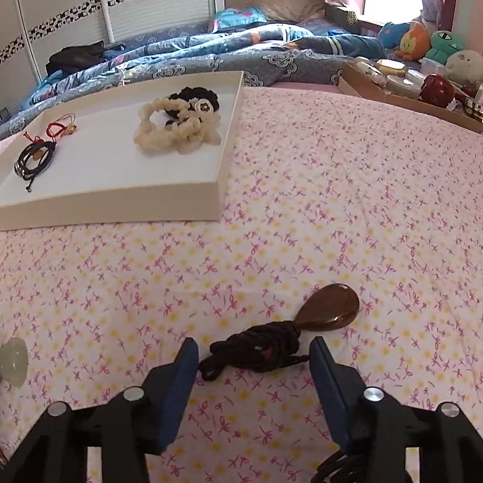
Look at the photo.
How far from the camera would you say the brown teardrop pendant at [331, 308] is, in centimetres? 13.8 cm
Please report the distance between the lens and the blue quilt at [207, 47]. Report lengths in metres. 0.893 m
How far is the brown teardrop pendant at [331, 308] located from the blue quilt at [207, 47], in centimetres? 128.6 cm
